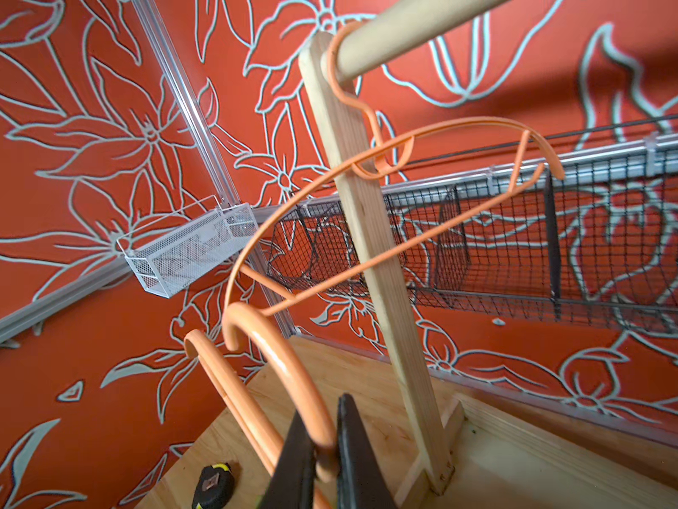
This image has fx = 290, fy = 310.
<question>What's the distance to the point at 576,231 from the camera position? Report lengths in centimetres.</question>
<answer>39.3 centimetres</answer>
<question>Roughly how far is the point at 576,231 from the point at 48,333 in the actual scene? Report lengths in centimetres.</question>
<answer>89.5 centimetres</answer>
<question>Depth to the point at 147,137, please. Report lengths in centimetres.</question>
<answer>64.7 centimetres</answer>
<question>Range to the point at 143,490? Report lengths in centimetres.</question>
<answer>64.6 centimetres</answer>
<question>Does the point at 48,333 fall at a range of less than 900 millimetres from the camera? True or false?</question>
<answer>true</answer>
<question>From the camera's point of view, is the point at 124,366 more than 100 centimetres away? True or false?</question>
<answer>false</answer>
